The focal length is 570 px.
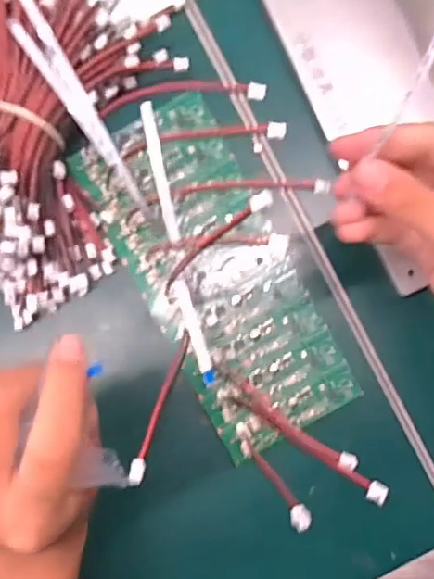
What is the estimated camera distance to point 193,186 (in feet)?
1.11

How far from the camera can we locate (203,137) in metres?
0.34

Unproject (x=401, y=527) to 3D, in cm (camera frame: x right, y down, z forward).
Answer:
(10.9, 14.1, 31.5)

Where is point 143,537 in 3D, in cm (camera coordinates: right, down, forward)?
(-4.4, 14.8, 32.4)

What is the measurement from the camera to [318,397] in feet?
1.06

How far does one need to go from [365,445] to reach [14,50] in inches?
11.02

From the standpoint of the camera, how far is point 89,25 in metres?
0.31

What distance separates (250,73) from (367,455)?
23.9 centimetres

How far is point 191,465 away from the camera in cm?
33.4

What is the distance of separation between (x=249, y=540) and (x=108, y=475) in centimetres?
15.9

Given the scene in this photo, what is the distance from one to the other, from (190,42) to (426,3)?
12.9 cm

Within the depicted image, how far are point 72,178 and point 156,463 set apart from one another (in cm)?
17.0

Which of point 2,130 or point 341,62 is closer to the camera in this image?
point 2,130

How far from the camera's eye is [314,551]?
1.063 feet

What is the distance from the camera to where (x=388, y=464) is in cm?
32.1

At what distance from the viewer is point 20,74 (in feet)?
1.01

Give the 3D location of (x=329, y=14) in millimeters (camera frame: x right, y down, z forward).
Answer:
(64, -150, 338)

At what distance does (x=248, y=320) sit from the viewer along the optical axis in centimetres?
32.8

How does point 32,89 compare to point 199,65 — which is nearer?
point 32,89
